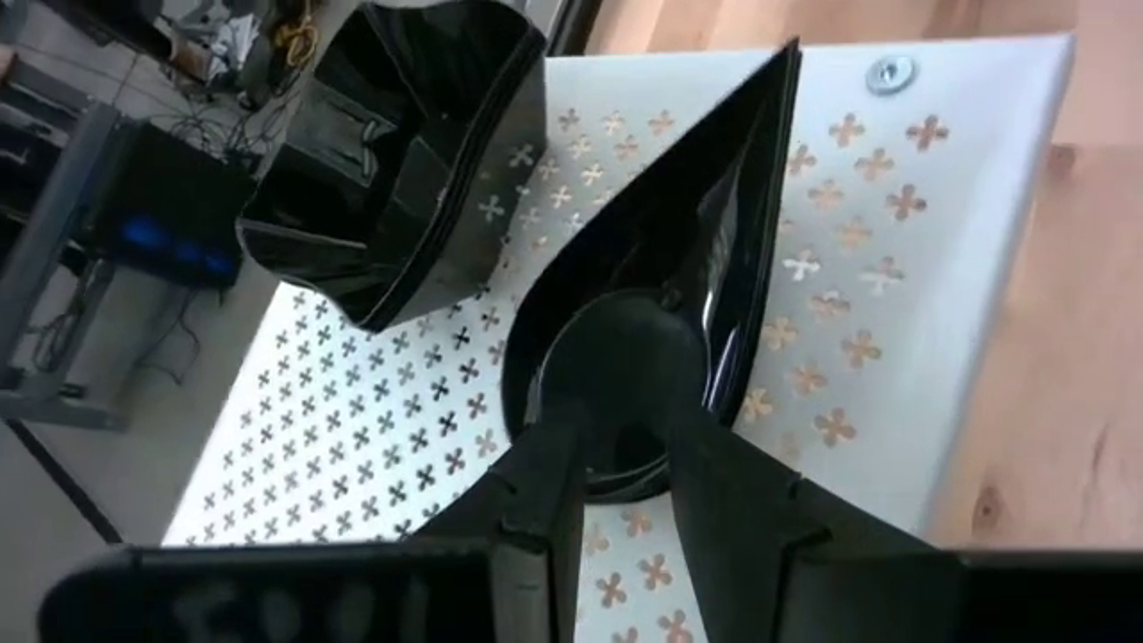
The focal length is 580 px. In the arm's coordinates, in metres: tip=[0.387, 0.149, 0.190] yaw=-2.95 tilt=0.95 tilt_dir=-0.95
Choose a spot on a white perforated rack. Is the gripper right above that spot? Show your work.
White perforated rack: pixel (893, 252)
Spot straight below the gripper: (649, 439)
Error right in the picture: about 0.052 m
Error up in the picture: about 0.033 m
Picture right, in the arm's axes = (cos(yaw), sin(yaw)) = (cos(-2.95), sin(-2.95)) = (-0.982, -0.190)
Picture up, in the arm's axes = (-sin(yaw), cos(yaw)) = (0.190, -0.982)
Move = error right * picture right + error up * picture up = 0.052 * (-0.982, -0.190) + 0.033 * (0.190, -0.982) = (-0.045, -0.042) m
Goal = tip + move = (0.387, 0.149) + (-0.045, -0.042) = (0.342, 0.107) m
Length of the move = sqrt((-0.045)^2 + (-0.042)^2) = 0.062 m
Lined up (within 0.02 m)? 0.062 >= 0.02, so no
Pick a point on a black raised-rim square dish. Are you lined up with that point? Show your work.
Black raised-rim square dish: pixel (402, 150)
Spot straight below the gripper: (649, 439)
Error right in the picture: about -0.078 m
Error up in the picture: about 0.110 m
Picture right, in the arm's axes = (cos(yaw), sin(yaw)) = (cos(-2.95), sin(-2.95)) = (-0.982, -0.190)
Picture up, in the arm's axes = (-sin(yaw), cos(yaw)) = (0.190, -0.982)
Move = error right * picture right + error up * picture up = -0.078 * (-0.982, -0.190) + 0.110 * (0.190, -0.982) = (0.097, -0.093) m
Goal = tip + move = (0.387, 0.149) + (0.097, -0.093) = (0.484, 0.056) m
Length of the move = sqrt(0.097^2 + (-0.093)^2) = 0.134 m
Lined up (within 0.02 m)? 0.134 >= 0.02, so no
